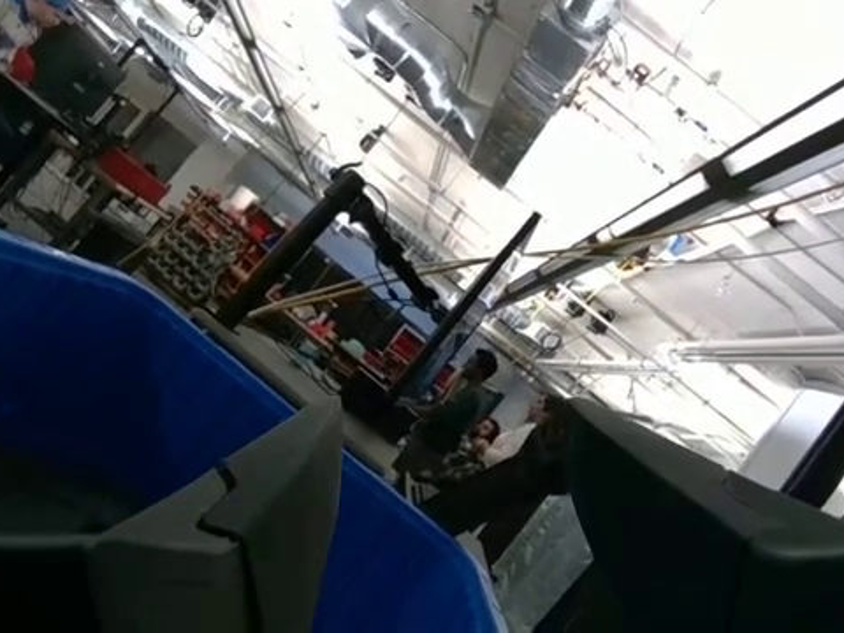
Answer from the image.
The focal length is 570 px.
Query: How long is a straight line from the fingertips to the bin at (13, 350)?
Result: 0.434 meters.
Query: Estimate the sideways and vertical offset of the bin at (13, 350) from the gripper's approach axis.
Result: Left by 0.302 meters, down by 0.109 meters.
